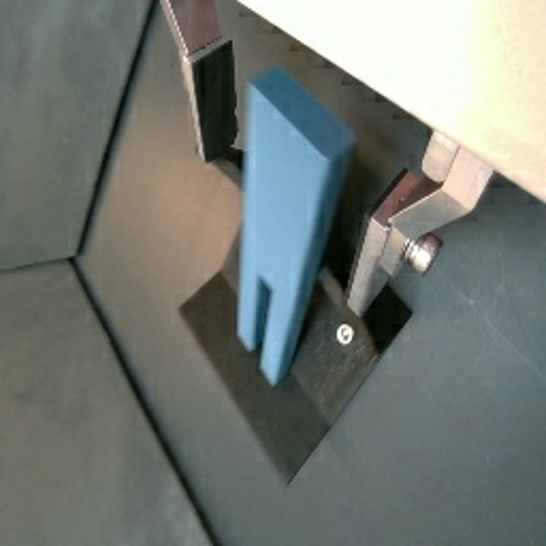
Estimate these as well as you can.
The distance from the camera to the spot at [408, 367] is 198 mm.
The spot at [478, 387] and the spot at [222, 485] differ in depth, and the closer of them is the spot at [478, 387].
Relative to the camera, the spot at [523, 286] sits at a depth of 165 mm.
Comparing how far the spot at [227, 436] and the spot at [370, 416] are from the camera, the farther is the spot at [227, 436].
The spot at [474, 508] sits 183 mm from the camera.
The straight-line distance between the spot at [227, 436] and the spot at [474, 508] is 178 mm.
